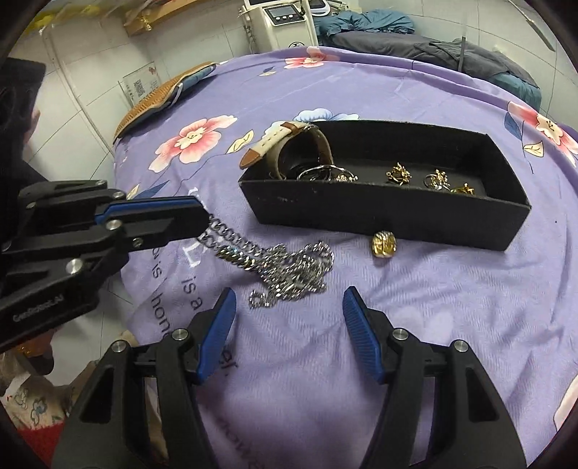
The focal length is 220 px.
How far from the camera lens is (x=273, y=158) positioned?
0.506 ft

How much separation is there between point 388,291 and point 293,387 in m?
0.074

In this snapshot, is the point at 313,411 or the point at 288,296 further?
the point at 288,296

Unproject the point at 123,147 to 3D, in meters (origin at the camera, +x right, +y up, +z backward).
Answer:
(-0.446, 0.234, -0.443)

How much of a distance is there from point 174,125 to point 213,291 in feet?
1.386

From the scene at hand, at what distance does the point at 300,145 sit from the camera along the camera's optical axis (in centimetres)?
20.7

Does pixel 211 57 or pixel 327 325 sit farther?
pixel 211 57

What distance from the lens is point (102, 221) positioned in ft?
0.249

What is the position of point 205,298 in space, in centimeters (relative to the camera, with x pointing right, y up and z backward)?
(-5.9, -4.6, -14.6)

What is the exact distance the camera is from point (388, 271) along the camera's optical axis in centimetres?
12.3

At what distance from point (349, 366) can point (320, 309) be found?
0.123 ft

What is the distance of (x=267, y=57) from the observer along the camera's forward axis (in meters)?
0.620

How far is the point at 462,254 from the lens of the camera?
110 mm

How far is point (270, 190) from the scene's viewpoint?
0.142 meters

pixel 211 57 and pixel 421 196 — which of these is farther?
pixel 211 57

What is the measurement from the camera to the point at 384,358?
6.6 cm

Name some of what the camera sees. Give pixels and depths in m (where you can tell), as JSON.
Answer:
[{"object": "silver chain", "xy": [289, 269]}, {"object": "gold ring", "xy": [384, 244]}, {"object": "woven cushion", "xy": [158, 96], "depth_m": 0.402}]

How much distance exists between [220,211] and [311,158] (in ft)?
0.336
